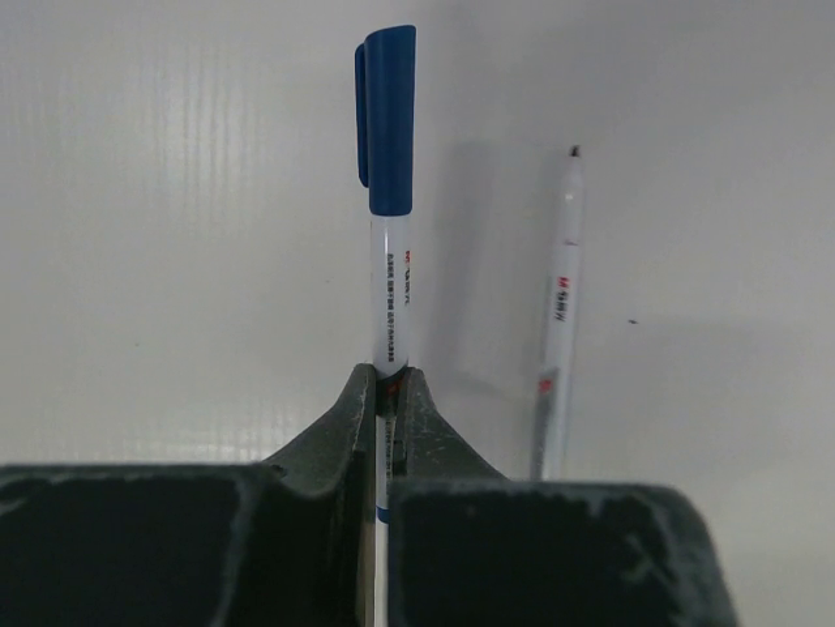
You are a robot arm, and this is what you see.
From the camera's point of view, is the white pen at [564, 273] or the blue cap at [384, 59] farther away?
white pen
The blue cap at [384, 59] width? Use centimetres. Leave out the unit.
1.3
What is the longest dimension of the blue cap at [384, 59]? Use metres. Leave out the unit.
0.041
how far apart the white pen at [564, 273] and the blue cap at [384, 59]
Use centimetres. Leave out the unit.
9.7
